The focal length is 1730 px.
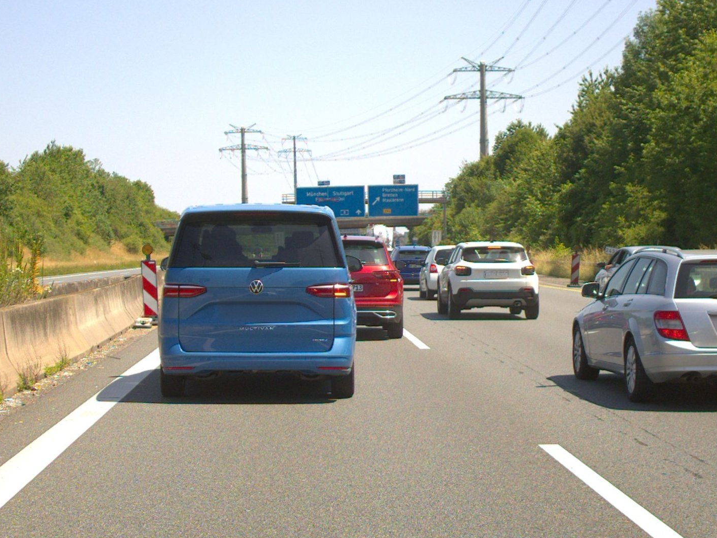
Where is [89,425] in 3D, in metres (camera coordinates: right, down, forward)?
(-2.21, 1.28, 14.20)

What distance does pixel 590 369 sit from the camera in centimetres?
1888

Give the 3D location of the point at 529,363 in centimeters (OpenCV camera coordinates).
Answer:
(213, 116, 2167)

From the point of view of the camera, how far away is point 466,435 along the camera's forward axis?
1372 cm

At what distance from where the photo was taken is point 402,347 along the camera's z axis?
81.6 feet

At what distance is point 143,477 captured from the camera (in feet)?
36.5

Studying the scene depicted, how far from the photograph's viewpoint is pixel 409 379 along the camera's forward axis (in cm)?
1911

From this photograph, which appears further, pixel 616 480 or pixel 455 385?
pixel 455 385

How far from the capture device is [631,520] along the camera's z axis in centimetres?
953

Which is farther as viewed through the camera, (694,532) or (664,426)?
(664,426)

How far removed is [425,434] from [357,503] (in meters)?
3.91

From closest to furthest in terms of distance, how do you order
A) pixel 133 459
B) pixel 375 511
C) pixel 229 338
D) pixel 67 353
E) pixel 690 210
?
pixel 375 511 → pixel 133 459 → pixel 229 338 → pixel 67 353 → pixel 690 210

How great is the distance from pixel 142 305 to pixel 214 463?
21.1 m

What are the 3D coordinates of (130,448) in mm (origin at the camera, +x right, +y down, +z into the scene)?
(-1672, 1305, 12690)

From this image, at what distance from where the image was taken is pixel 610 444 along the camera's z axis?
13.2 m

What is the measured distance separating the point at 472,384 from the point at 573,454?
6042 mm

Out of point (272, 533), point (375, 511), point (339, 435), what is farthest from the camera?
point (339, 435)

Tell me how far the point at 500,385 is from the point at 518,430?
4500 mm

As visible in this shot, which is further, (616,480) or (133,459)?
(133,459)

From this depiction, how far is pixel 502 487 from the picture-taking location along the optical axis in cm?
1074

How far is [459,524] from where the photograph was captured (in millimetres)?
9321

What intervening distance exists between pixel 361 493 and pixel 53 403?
6.35 meters

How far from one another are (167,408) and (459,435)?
3135mm
